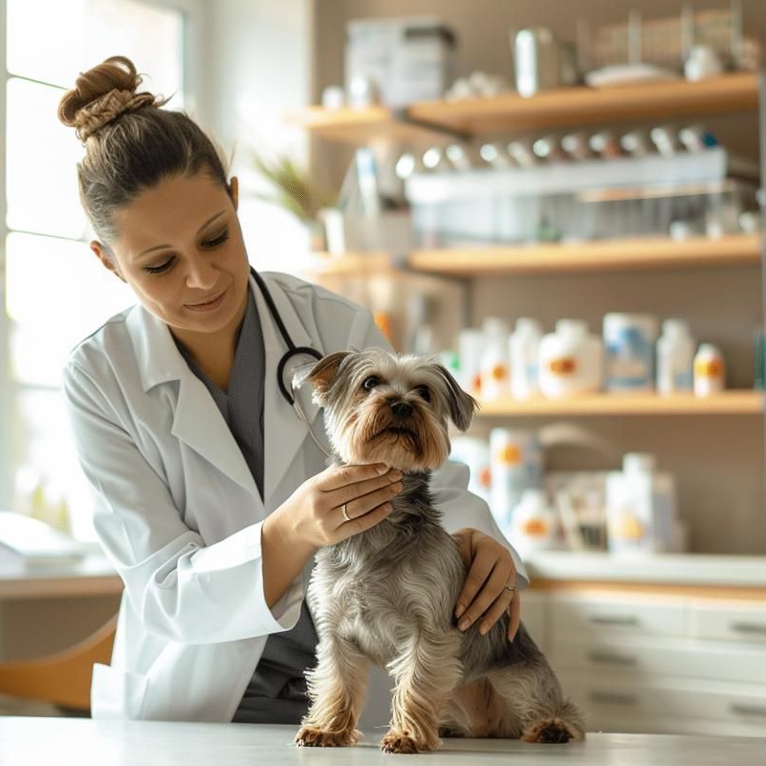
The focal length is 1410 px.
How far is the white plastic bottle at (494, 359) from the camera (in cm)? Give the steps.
Opposite edges: (494, 317), (494, 401)
True span ≈ 24.5 cm
Apparent span = 401 − 317 = 84 px
Distance from the camera = focal length × true span / apparent span = 1410 × 24.5 / 84 = 411.2 cm
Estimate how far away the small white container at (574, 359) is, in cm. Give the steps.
Opposite edges: (570, 319), (570, 397)
True span ≈ 22.0 cm
Apparent span = 397 − 319 = 78 px
Distance from the camera = focal length × true span / apparent span = 1410 × 22.0 / 78 = 397.7 cm
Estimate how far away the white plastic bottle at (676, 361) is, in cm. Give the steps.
Opposite edges: (676, 318), (673, 393)
True span ≈ 20.9 cm
Apparent span = √((676 − 673)² + (393 − 318)²) = 75 px
Distance from the camera = focal length × true span / apparent span = 1410 × 20.9 / 75 = 392.9 cm
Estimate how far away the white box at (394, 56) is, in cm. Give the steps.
Opposite edges: (344, 61), (453, 61)
True span ≈ 33.2 cm
Apparent span = 453 − 344 = 109 px
Distance from the camera = focal length × true span / apparent span = 1410 × 33.2 / 109 = 429.5 cm
